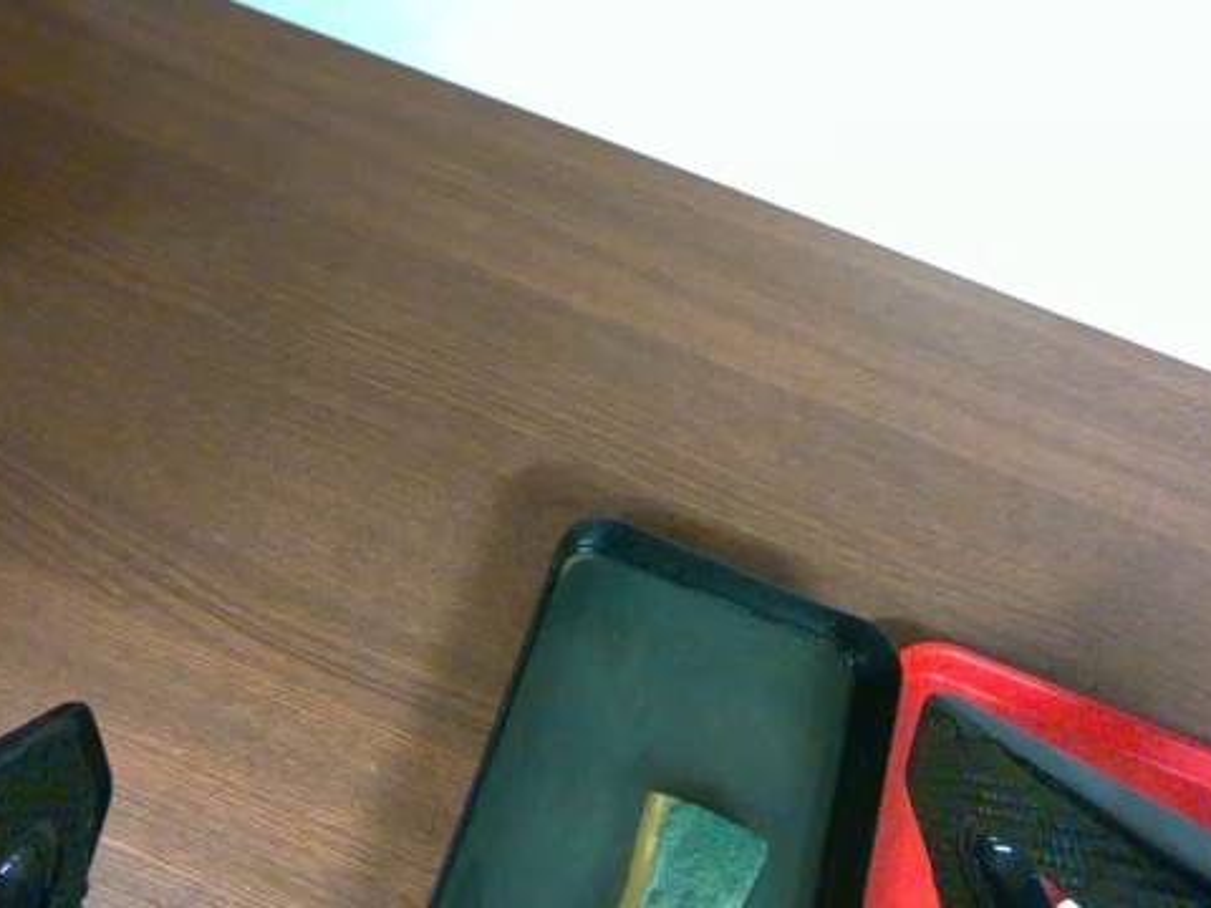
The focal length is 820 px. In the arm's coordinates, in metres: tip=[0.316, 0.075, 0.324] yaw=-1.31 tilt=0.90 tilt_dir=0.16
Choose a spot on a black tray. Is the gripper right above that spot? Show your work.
Black tray: at (705, 692)
Going straight down, the gripper lands at: (425, 815)
Gap right in the image ≈ 0.145 m
Gap up in the image ≈ 0.062 m
Image right, in the arm's axes = (cos(yaw), sin(yaw)) = (cos(-1.31), sin(-1.31)) = (0.258, -0.966)
Image up, in the arm's axes = (-sin(yaw), cos(yaw)) = (0.966, 0.258)
Move = gap right * image right + gap up * image up = 0.145 * (0.258, -0.966) + 0.062 * (0.966, 0.258) = (0.097, -0.124) m
Goal = tip + move = (0.316, 0.075) + (0.097, -0.124) = (0.413, -0.049) m
Length of the move = sqrt(0.097^2 + (-0.124)^2) = 0.157 m
Lined up (within 0.02 m)? 0.157 >= 0.02, so no
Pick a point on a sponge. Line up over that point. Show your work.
Sponge: at (700, 856)
Going straight down, the gripper lands at: (425, 815)
Gap right in the image ≈ 0.128 m
Gap up in the image ≈ -0.017 m
Image right, in the arm's axes = (cos(yaw), sin(yaw)) = (cos(-1.31), sin(-1.31)) = (0.258, -0.966)
Image up, in the arm's axes = (-sin(yaw), cos(yaw)) = (0.966, 0.258)
Move = gap right * image right + gap up * image up = 0.128 * (0.258, -0.966) + (-0.017) * (0.966, 0.258) = (0.017, -0.128) m
Goal = tip + move = (0.316, 0.075) + (0.017, -0.128) = (0.333, -0.053) m
Length of the move = sqrt(0.017^2 + (-0.128)^2) = 0.129 m
Lined up already (within 0.02 m)? 0.129 >= 0.02, so no
